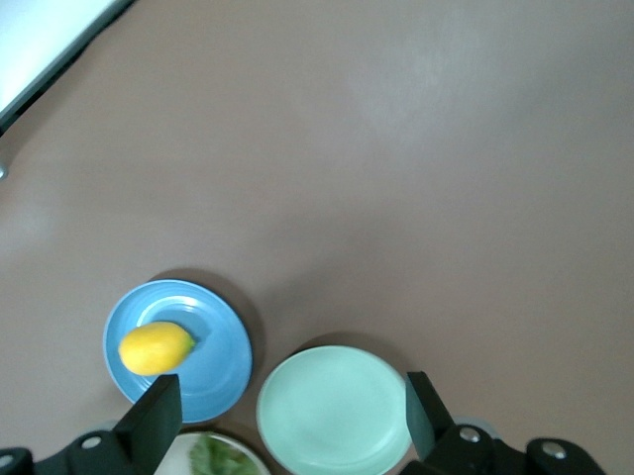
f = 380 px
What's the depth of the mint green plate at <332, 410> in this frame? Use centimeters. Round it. Around 50 cm
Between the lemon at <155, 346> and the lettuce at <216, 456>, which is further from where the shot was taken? The lettuce
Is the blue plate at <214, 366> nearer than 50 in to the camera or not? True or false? True
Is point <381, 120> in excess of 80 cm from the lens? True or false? False
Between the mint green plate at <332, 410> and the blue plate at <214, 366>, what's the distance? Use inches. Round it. Around 7 in
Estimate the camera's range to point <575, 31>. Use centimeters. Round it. Around 40 cm
